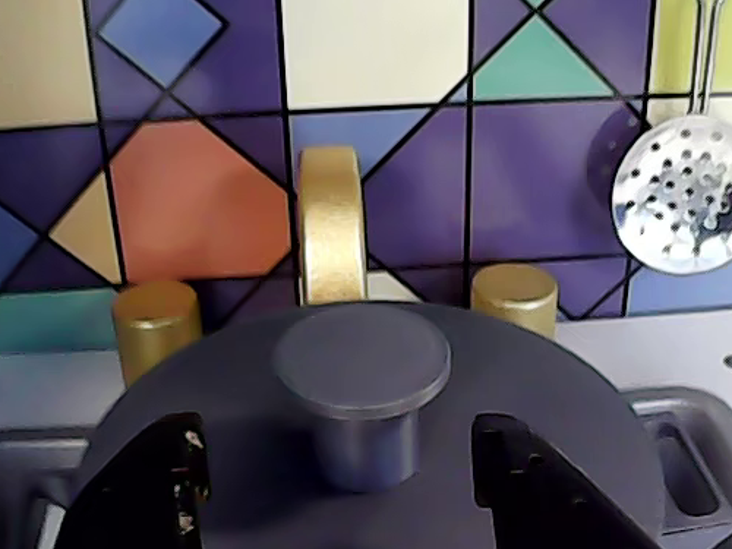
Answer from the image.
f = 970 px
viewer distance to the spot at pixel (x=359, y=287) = 24.2cm
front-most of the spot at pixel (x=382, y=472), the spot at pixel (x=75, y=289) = The spot at pixel (x=382, y=472)
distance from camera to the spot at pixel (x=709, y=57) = 28.5cm
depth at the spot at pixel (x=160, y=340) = 29.0cm
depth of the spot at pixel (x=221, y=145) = 29.8cm
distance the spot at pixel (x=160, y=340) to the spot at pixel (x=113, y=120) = 6.9cm
